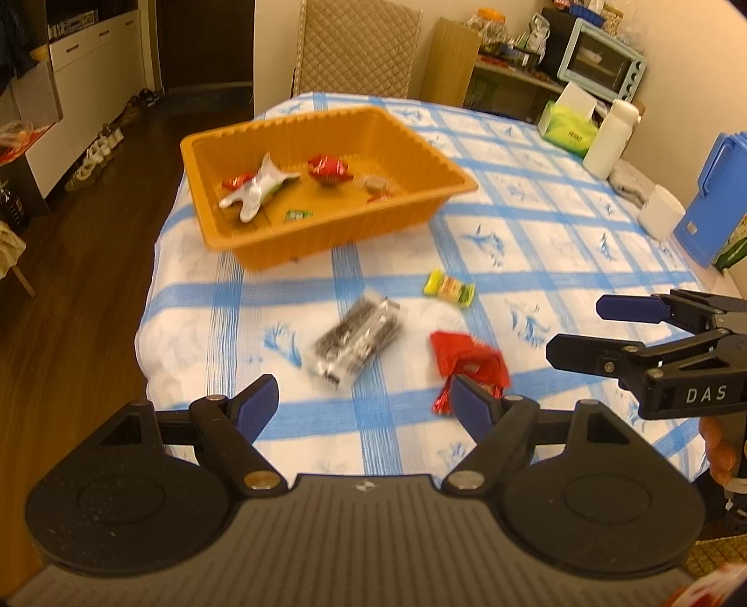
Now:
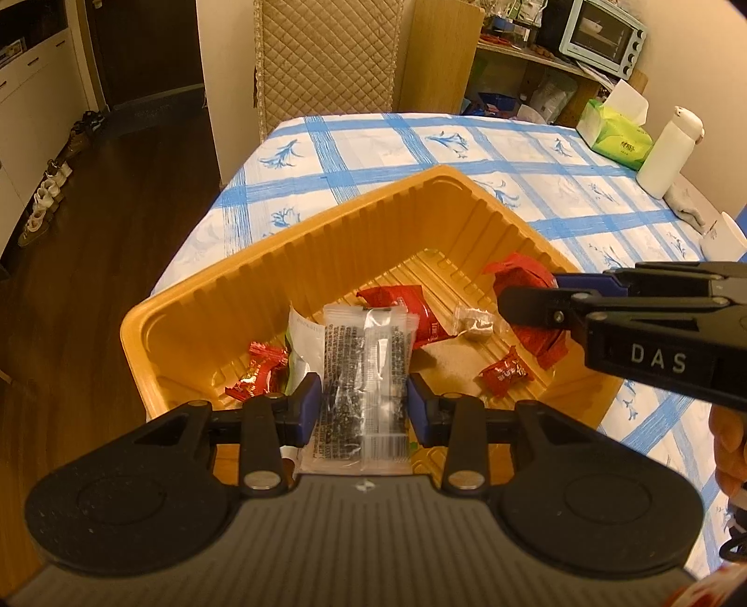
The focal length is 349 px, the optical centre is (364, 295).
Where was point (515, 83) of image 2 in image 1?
[525, 108]
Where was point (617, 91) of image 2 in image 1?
[567, 92]
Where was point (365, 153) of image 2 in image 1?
hidden
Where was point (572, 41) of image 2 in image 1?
[569, 68]
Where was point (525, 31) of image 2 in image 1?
[525, 56]
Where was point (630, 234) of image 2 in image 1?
[550, 187]
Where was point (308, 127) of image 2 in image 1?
[314, 98]
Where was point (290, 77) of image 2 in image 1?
[321, 78]
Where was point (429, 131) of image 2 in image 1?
[397, 108]
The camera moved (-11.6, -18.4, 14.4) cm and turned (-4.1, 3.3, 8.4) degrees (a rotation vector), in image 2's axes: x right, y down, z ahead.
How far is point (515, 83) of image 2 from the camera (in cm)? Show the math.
Match in image 1: (525, 108)
Lens distortion: too large to triangulate
Depth ≈ 121.2 cm
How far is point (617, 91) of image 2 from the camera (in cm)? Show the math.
Match in image 1: (567, 92)
Lens distortion: too large to triangulate
Depth ≈ 42.7 cm
